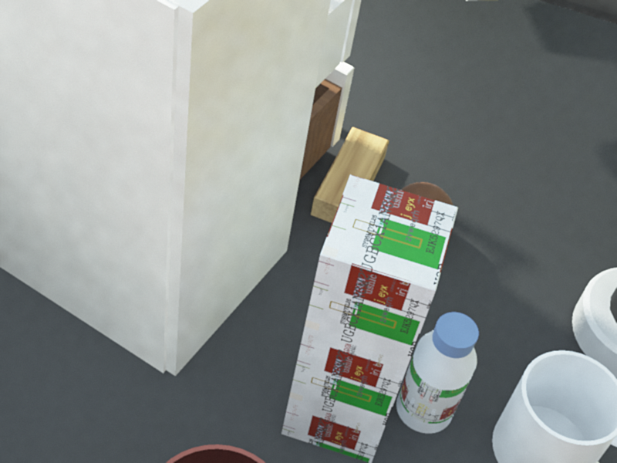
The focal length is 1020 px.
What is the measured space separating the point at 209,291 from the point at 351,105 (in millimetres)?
320

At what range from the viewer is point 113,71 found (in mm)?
576

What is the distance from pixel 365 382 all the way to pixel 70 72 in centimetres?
27.4

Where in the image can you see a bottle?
[439, 373]

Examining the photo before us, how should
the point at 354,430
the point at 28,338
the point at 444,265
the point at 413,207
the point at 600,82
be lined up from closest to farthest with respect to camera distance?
the point at 413,207
the point at 354,430
the point at 28,338
the point at 444,265
the point at 600,82

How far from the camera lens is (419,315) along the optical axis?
609 millimetres

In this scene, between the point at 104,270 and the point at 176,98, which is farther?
the point at 104,270

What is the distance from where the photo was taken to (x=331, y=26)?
2.557 ft

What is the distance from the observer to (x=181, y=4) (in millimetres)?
518

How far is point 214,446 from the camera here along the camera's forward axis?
65.7 centimetres

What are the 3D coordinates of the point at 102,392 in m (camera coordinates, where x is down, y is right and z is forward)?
(0.120, -0.154, 0.764)

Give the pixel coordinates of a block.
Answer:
(348, 160)

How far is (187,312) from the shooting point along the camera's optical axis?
2.403 ft

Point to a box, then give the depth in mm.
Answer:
(365, 315), 624 mm

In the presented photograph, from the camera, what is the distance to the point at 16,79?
63.7cm

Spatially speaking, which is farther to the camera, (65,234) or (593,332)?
(593,332)

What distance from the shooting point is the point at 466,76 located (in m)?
1.048

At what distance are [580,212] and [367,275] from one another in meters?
0.413

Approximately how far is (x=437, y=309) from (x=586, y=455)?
19.0 cm

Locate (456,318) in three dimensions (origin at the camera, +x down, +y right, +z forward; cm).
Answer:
(6.1, 10.4, 71.5)
